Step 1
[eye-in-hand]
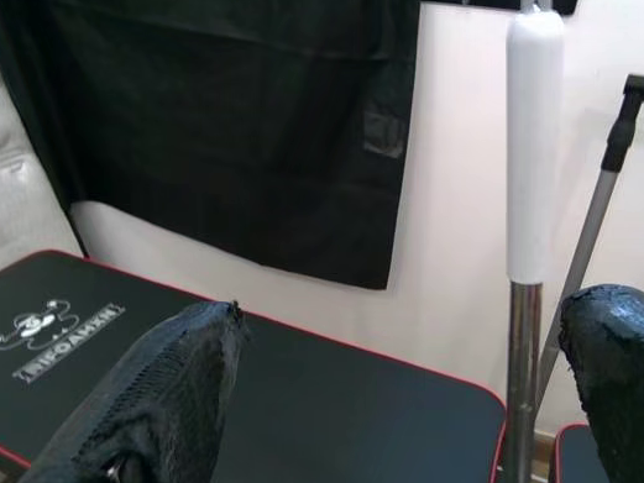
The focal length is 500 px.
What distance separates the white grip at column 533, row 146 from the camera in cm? 21.1 cm
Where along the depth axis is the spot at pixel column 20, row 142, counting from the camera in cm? 87.9 cm
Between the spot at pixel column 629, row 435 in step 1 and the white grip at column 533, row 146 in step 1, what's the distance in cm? 15.8 cm
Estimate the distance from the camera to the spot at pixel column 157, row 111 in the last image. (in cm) 82.1 cm
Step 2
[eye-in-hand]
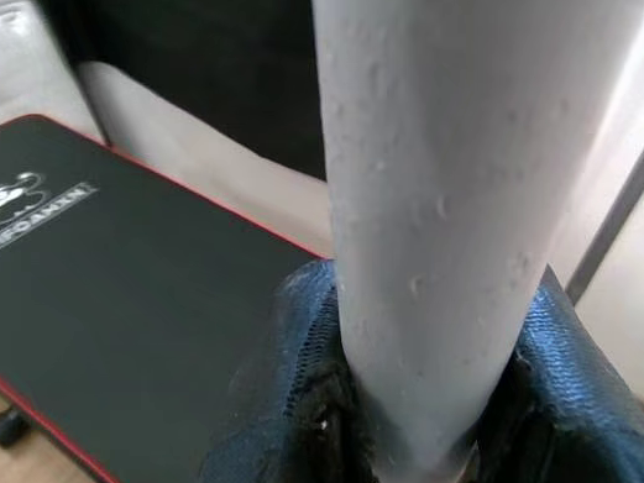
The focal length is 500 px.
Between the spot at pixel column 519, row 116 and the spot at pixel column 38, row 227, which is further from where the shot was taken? the spot at pixel column 38, row 227
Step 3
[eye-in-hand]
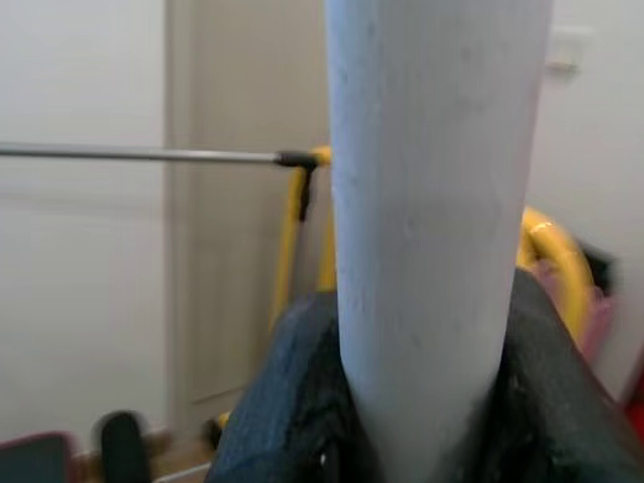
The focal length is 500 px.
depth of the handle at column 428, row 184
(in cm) 5.5 cm
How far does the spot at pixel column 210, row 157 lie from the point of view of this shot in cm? 75.8 cm
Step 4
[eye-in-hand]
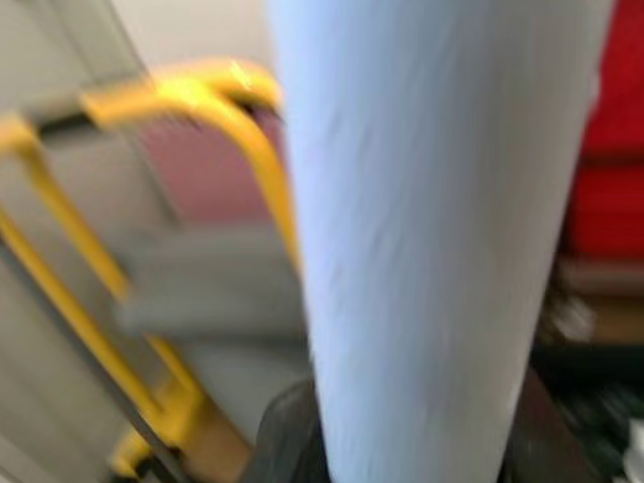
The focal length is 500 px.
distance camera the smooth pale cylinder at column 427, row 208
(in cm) 4.6 cm
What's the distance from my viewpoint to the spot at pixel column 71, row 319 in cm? 73.1 cm
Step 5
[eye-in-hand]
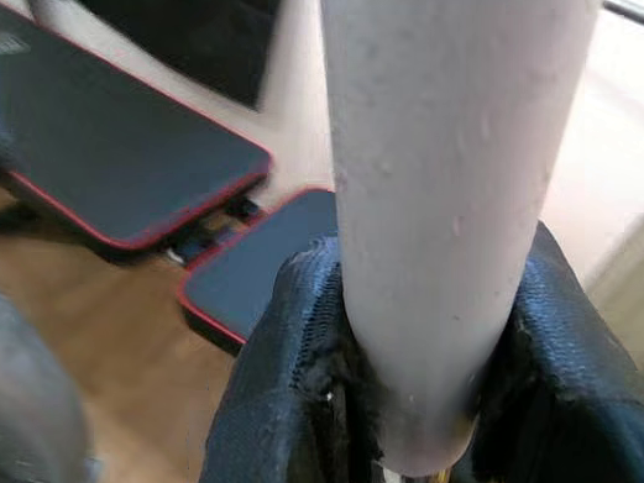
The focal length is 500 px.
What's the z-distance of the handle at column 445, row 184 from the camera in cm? 5.2 cm
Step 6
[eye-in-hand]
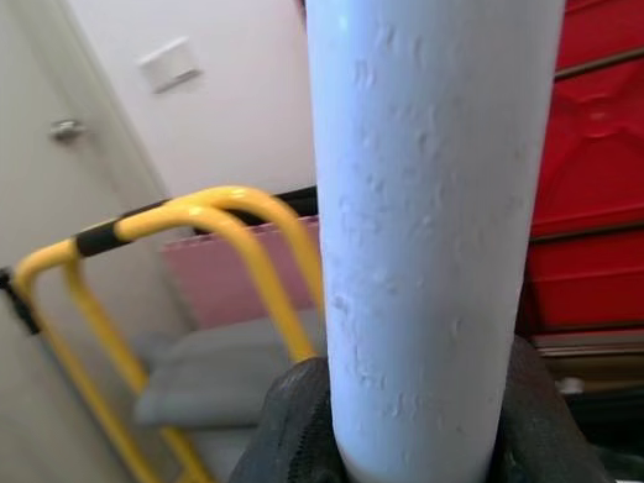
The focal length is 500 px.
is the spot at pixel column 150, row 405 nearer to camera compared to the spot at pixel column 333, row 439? nope
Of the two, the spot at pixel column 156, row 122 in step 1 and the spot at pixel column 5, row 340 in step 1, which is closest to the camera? the spot at pixel column 5, row 340 in step 1
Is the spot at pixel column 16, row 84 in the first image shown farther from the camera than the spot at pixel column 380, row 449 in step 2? yep
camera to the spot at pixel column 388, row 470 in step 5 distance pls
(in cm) 7.9 cm
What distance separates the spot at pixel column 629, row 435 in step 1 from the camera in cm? 7.7 cm
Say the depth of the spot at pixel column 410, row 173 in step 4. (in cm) 4.4 cm
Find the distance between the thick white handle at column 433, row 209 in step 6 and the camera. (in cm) 5.4 cm
